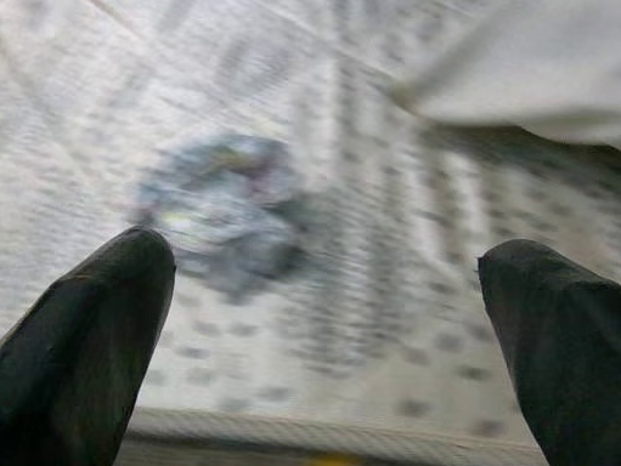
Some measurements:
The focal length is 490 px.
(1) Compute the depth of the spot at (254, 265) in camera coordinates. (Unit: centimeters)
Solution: 22.7
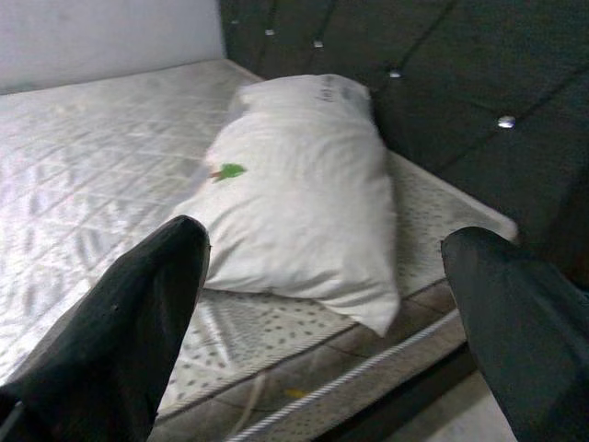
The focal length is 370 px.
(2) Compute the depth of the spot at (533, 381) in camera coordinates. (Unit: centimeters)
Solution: 6.9
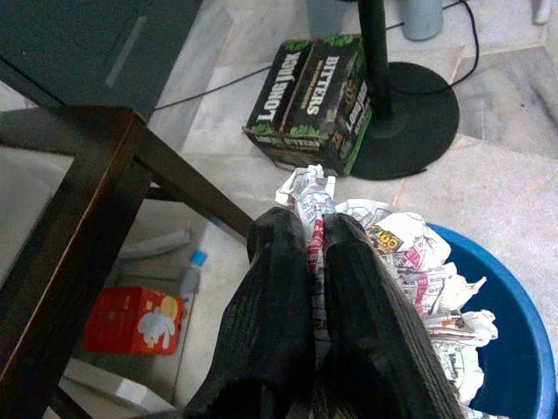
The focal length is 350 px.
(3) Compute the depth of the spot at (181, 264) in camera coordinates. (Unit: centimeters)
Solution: 78.2
